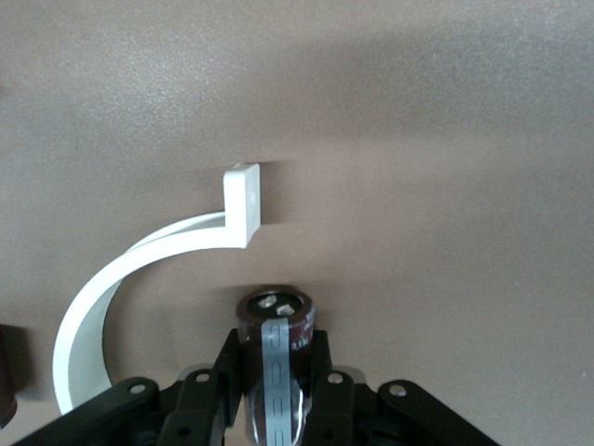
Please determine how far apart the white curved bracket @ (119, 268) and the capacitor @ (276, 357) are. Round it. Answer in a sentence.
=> Between the white curved bracket @ (119, 268) and the capacitor @ (276, 357), the distance is 7 centimeters.
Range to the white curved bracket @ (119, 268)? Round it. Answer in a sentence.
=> The camera depth at the white curved bracket @ (119, 268) is 13 centimeters.
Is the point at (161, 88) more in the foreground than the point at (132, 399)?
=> no
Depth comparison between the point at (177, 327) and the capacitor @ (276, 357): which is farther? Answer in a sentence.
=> Comparing the point at (177, 327) with the capacitor @ (276, 357), the object at greater depth is the point at (177, 327).
